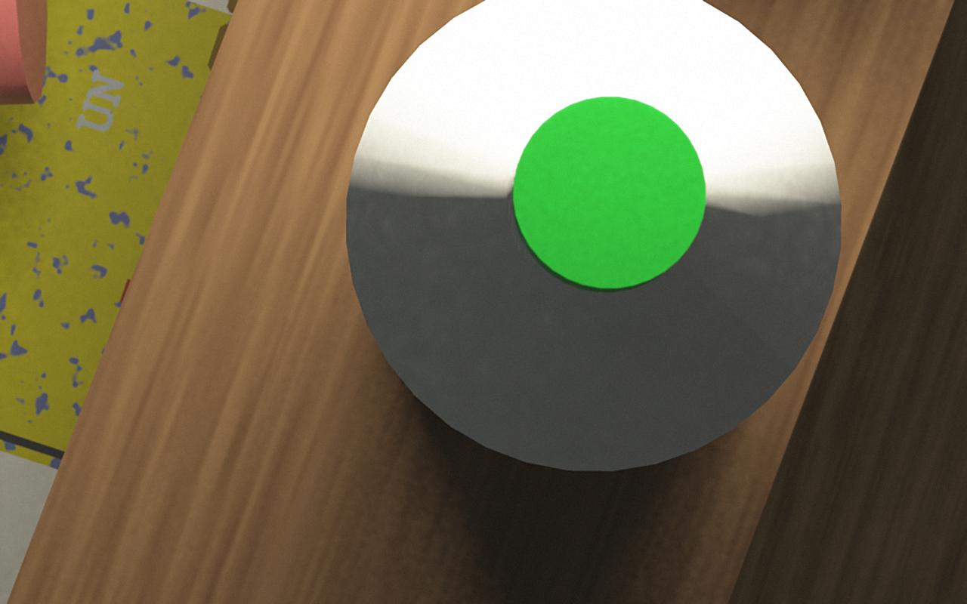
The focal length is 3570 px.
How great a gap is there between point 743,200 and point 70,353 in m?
0.678

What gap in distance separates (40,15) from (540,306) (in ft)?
1.805

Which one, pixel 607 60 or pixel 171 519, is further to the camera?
pixel 171 519

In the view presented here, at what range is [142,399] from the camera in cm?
86.3

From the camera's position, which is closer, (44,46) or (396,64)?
(396,64)

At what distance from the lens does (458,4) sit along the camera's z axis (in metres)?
0.867

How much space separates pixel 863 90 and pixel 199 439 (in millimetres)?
182

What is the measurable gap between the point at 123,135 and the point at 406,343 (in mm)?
639

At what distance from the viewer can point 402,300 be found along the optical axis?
617 millimetres

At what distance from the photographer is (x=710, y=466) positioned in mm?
863

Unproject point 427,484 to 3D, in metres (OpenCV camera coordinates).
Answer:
(-0.014, 0.044, 0.862)

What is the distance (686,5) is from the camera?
62.9 cm

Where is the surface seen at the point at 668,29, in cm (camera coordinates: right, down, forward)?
(3.2, -4.7, 61.6)

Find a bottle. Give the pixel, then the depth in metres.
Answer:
(593, 227), 0.553 metres

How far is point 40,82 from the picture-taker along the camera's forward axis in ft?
3.616

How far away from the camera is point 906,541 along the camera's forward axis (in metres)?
2.020

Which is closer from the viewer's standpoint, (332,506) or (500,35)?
(500,35)

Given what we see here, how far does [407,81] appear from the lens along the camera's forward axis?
628 mm
